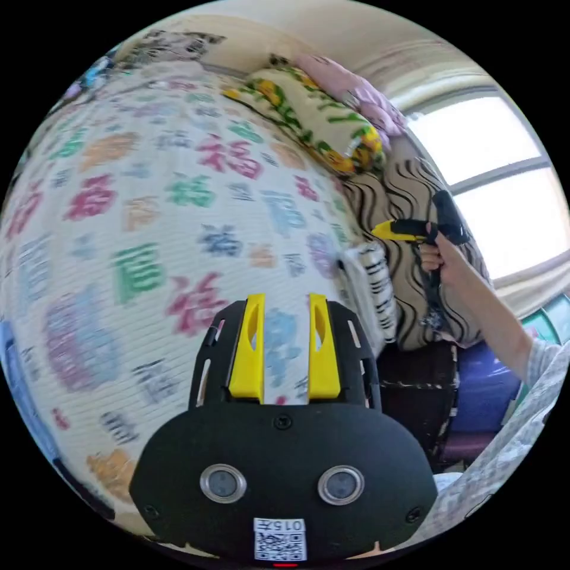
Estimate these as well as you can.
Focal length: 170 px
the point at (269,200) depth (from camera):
432 millimeters
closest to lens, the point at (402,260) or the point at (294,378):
The point at (294,378)
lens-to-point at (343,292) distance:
536 millimeters
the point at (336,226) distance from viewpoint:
632 millimeters
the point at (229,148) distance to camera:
392 millimeters
